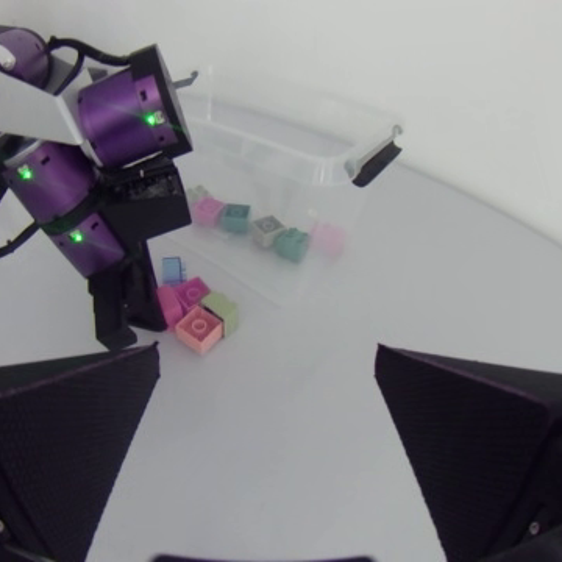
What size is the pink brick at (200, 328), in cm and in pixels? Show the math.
Real size ~ 3.7 cm
Edge pixels: (186, 343), (214, 315)
Size in pixels = sqrt((214 - 186)**2 + (343 - 315)**2) = 40 px
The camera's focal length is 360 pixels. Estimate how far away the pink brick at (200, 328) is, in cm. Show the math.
Distance from the camera = focal length * real size / size in pixels = 360 * 3.7 / 40 = 33.3 cm
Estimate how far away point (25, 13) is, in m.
1.067
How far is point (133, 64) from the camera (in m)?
0.173
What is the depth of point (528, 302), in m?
0.394
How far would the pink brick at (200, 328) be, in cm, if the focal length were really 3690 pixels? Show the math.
Distance from the camera = focal length * real size / size in pixels = 3690 * 3.7 / 40 = 341.3 cm
